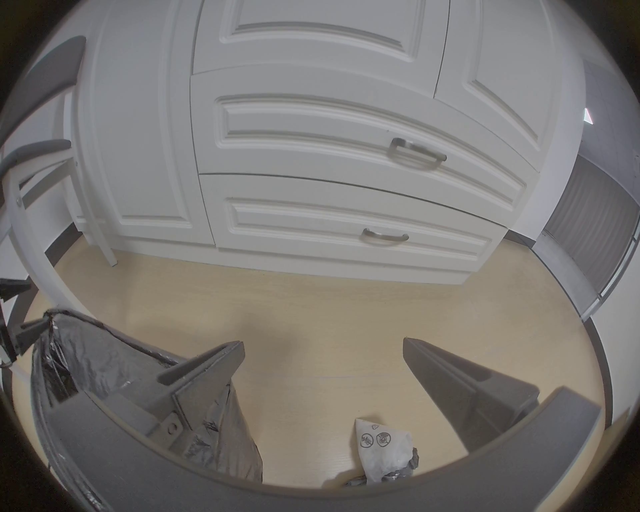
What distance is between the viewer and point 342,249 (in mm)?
400

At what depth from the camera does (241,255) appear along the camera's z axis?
1.378 feet

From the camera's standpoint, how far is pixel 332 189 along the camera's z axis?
11.94 inches

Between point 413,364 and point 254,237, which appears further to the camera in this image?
point 254,237

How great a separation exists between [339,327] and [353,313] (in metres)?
0.05

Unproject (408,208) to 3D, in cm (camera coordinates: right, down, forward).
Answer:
(18.1, -9.7, 32.4)

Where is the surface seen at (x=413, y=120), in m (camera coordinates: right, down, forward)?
(0.151, -0.218, 0.214)

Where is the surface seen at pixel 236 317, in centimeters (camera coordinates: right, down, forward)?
(-18.8, 13.7, 35.3)

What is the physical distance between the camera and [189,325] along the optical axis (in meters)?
0.31

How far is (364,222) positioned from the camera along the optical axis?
1.151 ft

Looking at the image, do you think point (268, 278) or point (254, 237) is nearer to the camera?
point (254, 237)

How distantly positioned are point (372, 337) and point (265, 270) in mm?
319

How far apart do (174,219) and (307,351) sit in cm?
43.3

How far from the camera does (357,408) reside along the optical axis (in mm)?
247

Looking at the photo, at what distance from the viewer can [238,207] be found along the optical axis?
0.33m

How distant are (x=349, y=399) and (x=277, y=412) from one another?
13.0 cm

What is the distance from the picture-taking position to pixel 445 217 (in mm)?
332

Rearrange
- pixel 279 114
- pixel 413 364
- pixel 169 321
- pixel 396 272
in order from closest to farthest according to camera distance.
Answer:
pixel 413 364 → pixel 279 114 → pixel 169 321 → pixel 396 272

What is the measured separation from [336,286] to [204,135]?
445mm

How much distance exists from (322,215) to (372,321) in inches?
10.69

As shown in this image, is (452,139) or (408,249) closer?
(452,139)

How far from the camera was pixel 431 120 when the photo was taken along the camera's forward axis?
208 millimetres

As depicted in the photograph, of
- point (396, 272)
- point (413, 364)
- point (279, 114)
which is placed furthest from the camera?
point (396, 272)
